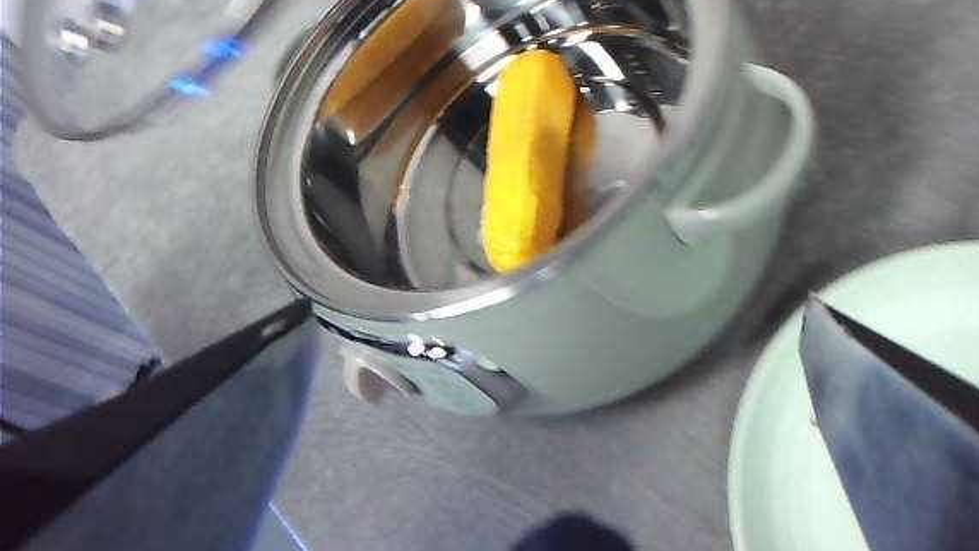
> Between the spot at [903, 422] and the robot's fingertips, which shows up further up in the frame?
In the frame, the robot's fingertips appear further up.
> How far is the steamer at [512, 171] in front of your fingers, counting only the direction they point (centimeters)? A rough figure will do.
23 cm from the fingertips.
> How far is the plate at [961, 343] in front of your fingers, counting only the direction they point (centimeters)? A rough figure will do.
16 cm from the fingertips.
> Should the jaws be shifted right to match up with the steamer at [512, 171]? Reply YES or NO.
NO
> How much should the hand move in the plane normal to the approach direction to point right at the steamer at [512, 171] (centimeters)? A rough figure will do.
It's 2 cm to the left and 6 cm down in the gripper's frame.
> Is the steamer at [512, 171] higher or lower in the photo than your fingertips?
The steamer at [512, 171] is higher in the photo.
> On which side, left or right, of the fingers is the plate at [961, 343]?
right
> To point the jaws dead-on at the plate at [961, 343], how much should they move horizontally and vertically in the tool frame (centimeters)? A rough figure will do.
The in-plane displacement from the gripper axis to the plate at [961, 343] amounts to 17 cm to the right and 11 cm down.
